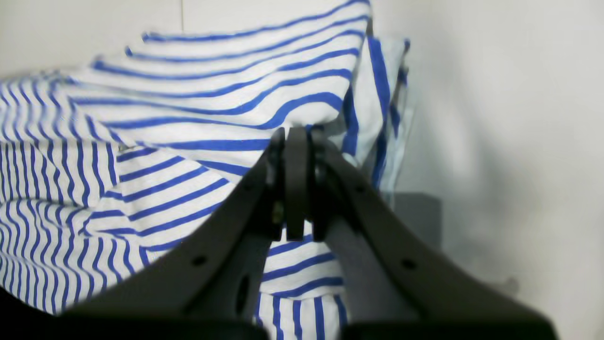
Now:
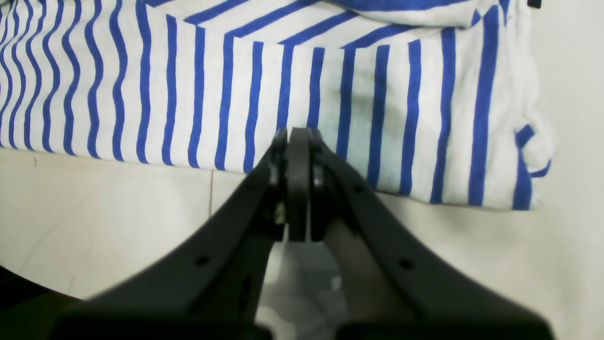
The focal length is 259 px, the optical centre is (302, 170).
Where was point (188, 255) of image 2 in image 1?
on the gripper
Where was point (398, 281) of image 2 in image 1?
on the gripper
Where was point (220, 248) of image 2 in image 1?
on the gripper
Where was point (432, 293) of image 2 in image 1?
on the gripper
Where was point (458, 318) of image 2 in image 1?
on the gripper
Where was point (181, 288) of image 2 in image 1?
on the gripper
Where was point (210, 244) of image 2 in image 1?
on the gripper
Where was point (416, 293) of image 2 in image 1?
on the gripper
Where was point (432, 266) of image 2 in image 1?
on the gripper
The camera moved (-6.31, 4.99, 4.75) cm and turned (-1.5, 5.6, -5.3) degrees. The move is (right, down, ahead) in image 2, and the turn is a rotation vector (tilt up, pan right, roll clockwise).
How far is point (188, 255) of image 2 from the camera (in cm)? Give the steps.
Same point in image 1: it moves with the camera, so can't triangulate
Depth ≈ 5.9 cm
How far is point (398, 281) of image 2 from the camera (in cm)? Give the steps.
Same point in image 1: it moves with the camera, so can't triangulate
Depth ≈ 5.3 cm
